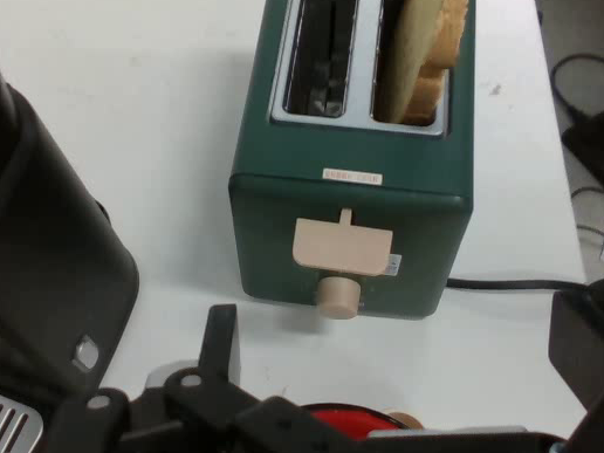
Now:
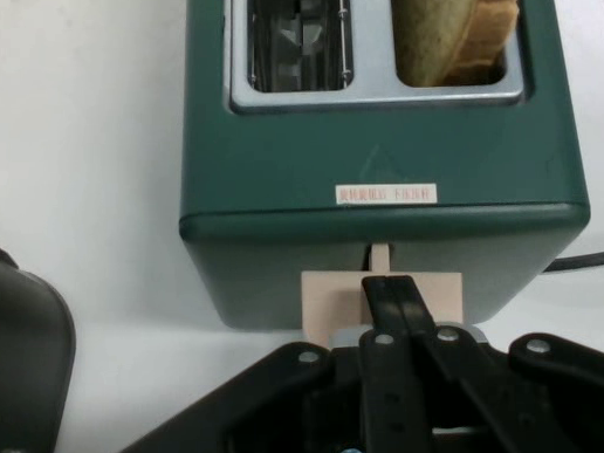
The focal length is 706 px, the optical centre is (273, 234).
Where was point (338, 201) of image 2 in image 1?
[324, 177]
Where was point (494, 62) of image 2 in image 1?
[430, 116]
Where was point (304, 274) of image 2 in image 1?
[298, 219]
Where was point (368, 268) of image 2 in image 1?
[337, 222]
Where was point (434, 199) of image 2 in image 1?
[380, 183]
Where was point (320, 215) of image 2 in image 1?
[312, 184]
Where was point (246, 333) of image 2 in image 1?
[258, 302]
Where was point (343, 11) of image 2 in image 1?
[347, 79]
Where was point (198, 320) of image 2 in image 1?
[226, 288]
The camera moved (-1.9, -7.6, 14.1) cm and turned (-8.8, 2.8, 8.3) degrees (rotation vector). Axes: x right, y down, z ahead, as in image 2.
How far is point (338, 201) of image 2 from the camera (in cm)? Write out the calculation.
In image 1: (324, 177)
Lens distortion: small
Corrected for the turn = (324, 177) rotated by (8.8, -2.8, -8.3) degrees = (273, 62)
Disparity in y = 62 - 201 = -139 px
Pixels from centre = 62 - 234 = -172 px
Depth = (focal length * move down - pixels from centre * move ahead) / disparity = (706 * (-7.6) - (-172) * 14.1) / (-139) = (-5365.6 - (-2425.2)) / (-139) = -2940.4 / (-139) = 21.2 cm
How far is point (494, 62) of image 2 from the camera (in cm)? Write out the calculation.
In image 1: (430, 116)
Lens distortion: small
Corrected for the turn = (430, 116) rotated by (8.8, -2.8, -8.3) degrees = (373, -17)
Disparity in x = 373 - 494 = -121 px
Pixels from centre = 373 - 273 = 100 px
Depth = (focal length * move right - pixels from centre * move ahead) / disparity = (706 * (-1.9) - 100 * 14.1) / (-121) = (-1341.4 - 1410) / (-121) = -2751.4 / (-121) = 22.7 cm
